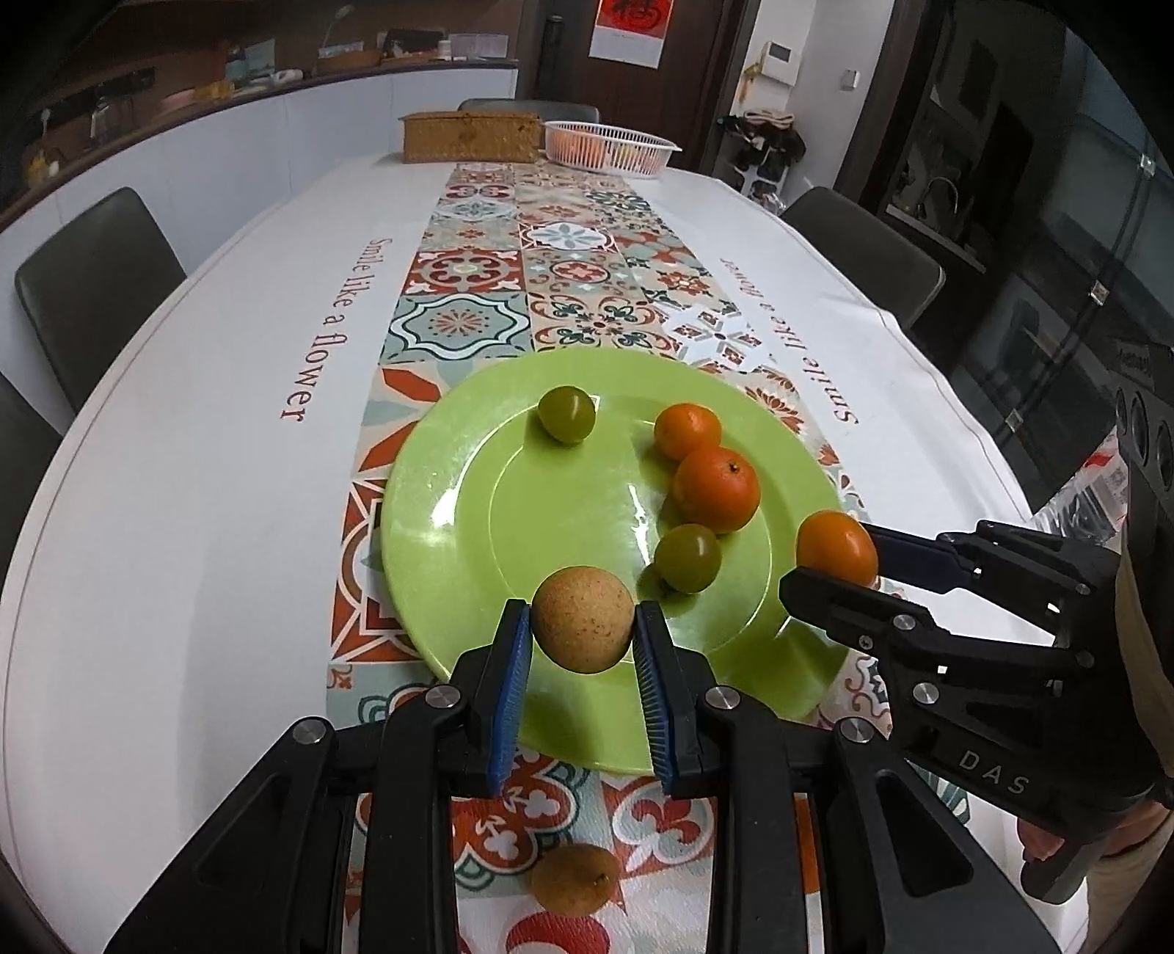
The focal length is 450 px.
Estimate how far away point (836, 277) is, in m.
0.530
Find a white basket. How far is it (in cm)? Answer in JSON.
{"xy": [593, 147], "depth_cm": 61.6}
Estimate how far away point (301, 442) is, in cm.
20.8
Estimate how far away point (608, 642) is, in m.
0.102
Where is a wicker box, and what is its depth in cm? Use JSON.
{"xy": [434, 137], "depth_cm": 58.2}
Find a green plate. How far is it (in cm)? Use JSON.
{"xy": [486, 505], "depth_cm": 19.2}
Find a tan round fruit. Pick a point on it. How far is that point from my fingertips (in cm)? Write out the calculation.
Where the fingertips would meet: at (581, 616), depth: about 13.1 cm
Tan round fruit: at (580, 610), depth: about 10.1 cm
Forward = object depth - fingertip depth = 10.1 - 13.1 = -3.0 cm
Right of the fingertips: about 0.0 cm
Down from the fingertips: about -0.9 cm
Distance = sqrt(forward^2 + right^2 + down^2) = sqrt((-3.0)^2 + 0.0^2 + (-0.9)^2) = 3.1 cm
